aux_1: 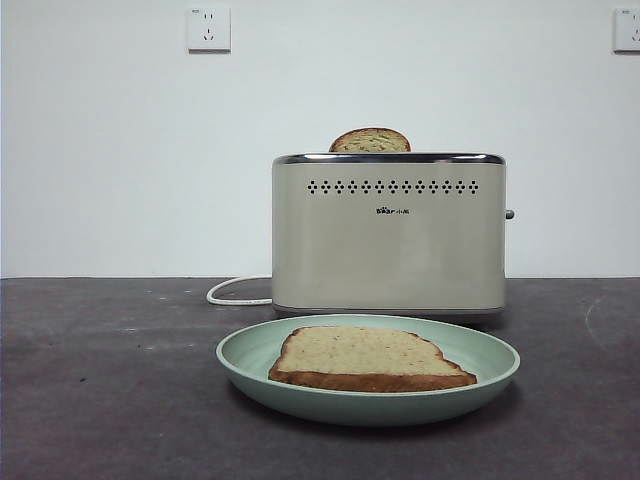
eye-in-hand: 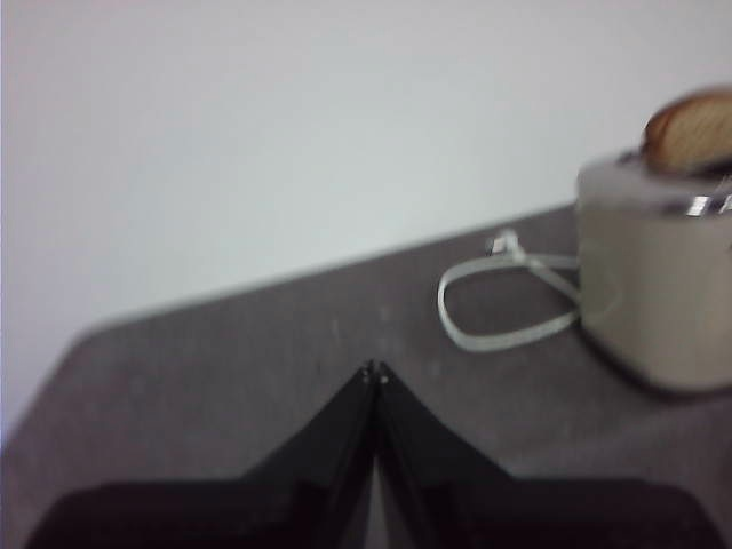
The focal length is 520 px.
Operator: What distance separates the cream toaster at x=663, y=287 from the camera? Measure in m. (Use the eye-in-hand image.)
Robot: Somewhere near 0.382 m.
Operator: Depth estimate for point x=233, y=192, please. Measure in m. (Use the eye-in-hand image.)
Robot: Roughly 0.771 m.
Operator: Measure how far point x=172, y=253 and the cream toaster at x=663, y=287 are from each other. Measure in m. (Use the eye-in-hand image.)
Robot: It's about 0.660 m.
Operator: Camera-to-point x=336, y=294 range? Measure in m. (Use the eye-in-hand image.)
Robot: Somewhere near 0.744 m.
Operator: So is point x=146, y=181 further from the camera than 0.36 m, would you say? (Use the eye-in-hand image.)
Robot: yes
